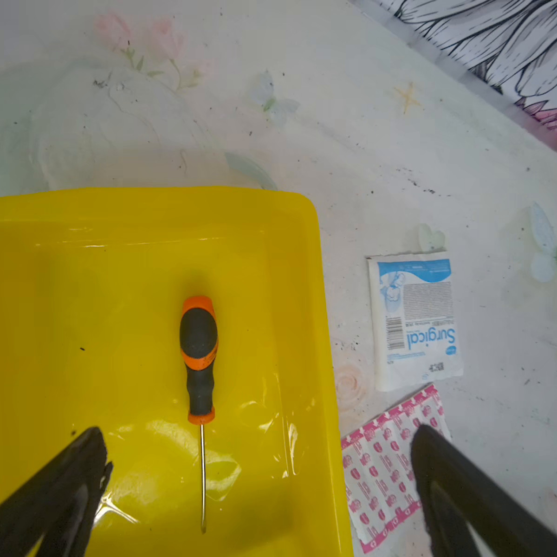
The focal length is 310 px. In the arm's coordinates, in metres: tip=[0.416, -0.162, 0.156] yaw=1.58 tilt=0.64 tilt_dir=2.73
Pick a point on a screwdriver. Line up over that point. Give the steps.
Screwdriver: pixel (198, 335)
Going straight down, the gripper lands at: (205, 371)
Offset right in the image ≈ -0.006 m
Offset up in the image ≈ 0.023 m
Image right, in the arm's axes = (cos(yaw), sin(yaw)) = (cos(1.58), sin(1.58)) = (-0.009, 1.000)
Image up, in the arm's axes = (-sin(yaw), cos(yaw)) = (-1.000, -0.009)
Move = offset right * image right + offset up * image up = -0.006 * (-0.009, 1.000) + 0.023 * (-1.000, -0.009) = (-0.023, -0.006) m
Target = tip + move = (0.416, -0.162) + (-0.023, -0.006) = (0.393, -0.168) m
Length of the move = sqrt((-0.023)^2 + (-0.006)^2) = 0.024 m
Lined up to begin with (within 0.02 m)? 0.024 >= 0.02, so no
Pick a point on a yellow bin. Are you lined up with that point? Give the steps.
Yellow bin: pixel (74, 269)
Going straight down, the gripper lands at: (205, 371)
Offset right in the image ≈ -0.085 m
Offset up in the image ≈ 0.063 m
Image right, in the arm's axes = (cos(yaw), sin(yaw)) = (cos(1.58), sin(1.58)) = (-0.009, 1.000)
Image up, in the arm's axes = (-sin(yaw), cos(yaw)) = (-1.000, -0.009)
Move = offset right * image right + offset up * image up = -0.085 * (-0.009, 1.000) + 0.063 * (-1.000, -0.009) = (-0.062, -0.086) m
Target = tip + move = (0.416, -0.162) + (-0.062, -0.086) = (0.354, -0.248) m
Length of the move = sqrt((-0.062)^2 + (-0.086)^2) = 0.106 m
Lined up (within 0.02 m)? 0.106 >= 0.02, so no
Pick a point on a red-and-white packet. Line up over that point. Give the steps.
Red-and-white packet: pixel (381, 486)
Going straight down, the gripper lands at: (205, 371)
Offset right in the image ≈ 0.154 m
Offset up in the image ≈ -0.103 m
Image right, in the arm's axes = (cos(yaw), sin(yaw)) = (cos(1.58), sin(1.58)) = (-0.009, 1.000)
Image up, in the arm's axes = (-sin(yaw), cos(yaw)) = (-1.000, -0.009)
Move = offset right * image right + offset up * image up = 0.154 * (-0.009, 1.000) + (-0.103) * (-1.000, -0.009) = (0.102, 0.155) m
Target = tip + move = (0.416, -0.162) + (0.102, 0.155) = (0.518, -0.007) m
Length of the move = sqrt(0.102^2 + 0.155^2) = 0.186 m
Lined up to begin with (within 0.02 m)? 0.186 >= 0.02, so no
